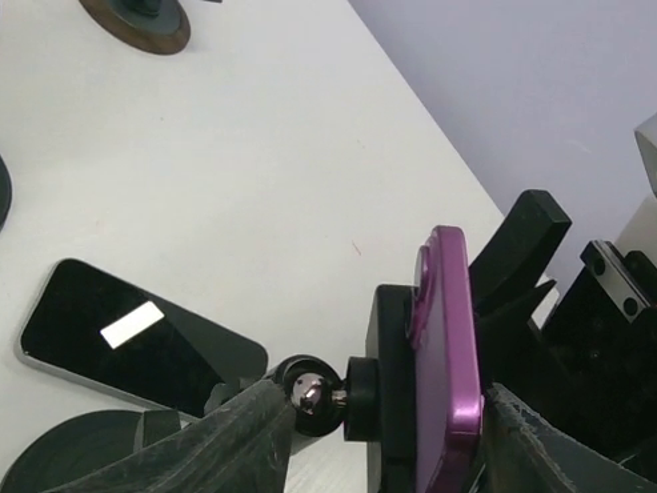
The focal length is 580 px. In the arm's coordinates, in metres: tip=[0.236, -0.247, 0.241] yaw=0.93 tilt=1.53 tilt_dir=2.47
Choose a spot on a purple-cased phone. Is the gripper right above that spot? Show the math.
Purple-cased phone: at (443, 339)
Where the gripper would land: (384, 390)
Gap right in the image ~ -0.002 m
Gap up in the image ~ 0.002 m
Image right, in the arm's axes = (cos(yaw), sin(yaw)) = (cos(0.93), sin(0.93)) = (0.598, 0.802)
Image up, in the arm's axes = (-sin(yaw), cos(yaw)) = (-0.802, 0.598)
Move = gap right * image right + gap up * image up = -0.002 * (0.598, 0.802) + 0.002 * (-0.802, 0.598) = (-0.003, 0.000) m
Target = tip + move = (0.236, -0.247) + (-0.003, 0.000) = (0.233, -0.247) m
Distance to move = sqrt((-0.003)**2 + 0.000**2) = 0.003 m
Lined up (within 0.02 m)? 0.003 < 0.02, so yes
